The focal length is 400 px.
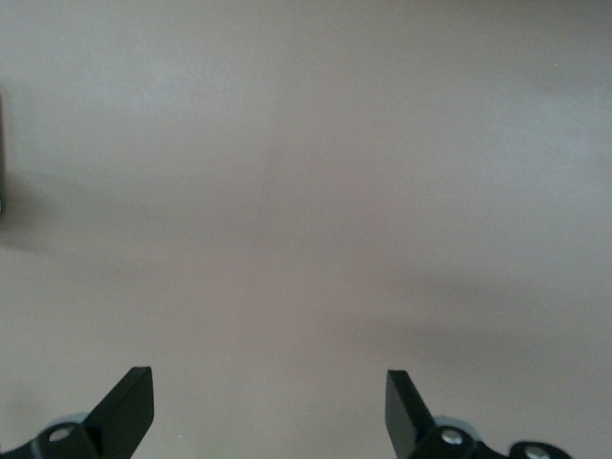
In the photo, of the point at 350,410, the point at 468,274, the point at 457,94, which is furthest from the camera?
the point at 350,410

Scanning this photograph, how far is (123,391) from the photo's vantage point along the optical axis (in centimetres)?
12.7

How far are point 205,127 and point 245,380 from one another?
1.276 feet

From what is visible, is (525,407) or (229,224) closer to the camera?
(229,224)

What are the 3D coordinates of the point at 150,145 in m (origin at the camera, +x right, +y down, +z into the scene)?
(-0.220, -0.118, 0.557)

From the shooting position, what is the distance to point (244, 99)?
54.1 centimetres

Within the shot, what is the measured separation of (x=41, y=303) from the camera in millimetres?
606

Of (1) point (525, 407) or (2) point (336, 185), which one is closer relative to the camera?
(2) point (336, 185)

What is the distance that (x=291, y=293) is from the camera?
0.590m

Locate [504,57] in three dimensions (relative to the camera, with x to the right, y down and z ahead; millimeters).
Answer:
(260, -224, 521)

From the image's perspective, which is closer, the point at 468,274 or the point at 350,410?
the point at 468,274

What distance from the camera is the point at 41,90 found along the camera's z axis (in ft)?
1.797

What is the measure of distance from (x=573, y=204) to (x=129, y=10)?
659mm

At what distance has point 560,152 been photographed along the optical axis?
540 millimetres

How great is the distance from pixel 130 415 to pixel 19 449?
31 mm

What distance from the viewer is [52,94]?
548mm

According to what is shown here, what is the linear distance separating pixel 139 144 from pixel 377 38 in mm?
356

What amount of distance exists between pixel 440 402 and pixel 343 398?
150mm

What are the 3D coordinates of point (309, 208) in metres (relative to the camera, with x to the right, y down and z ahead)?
(0.004, -0.030, 0.566)

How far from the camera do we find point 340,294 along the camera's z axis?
0.588 meters

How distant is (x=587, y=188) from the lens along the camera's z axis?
54.6cm

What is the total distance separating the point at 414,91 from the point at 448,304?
0.307 meters

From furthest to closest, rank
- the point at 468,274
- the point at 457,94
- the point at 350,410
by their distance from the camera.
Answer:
the point at 350,410
the point at 468,274
the point at 457,94
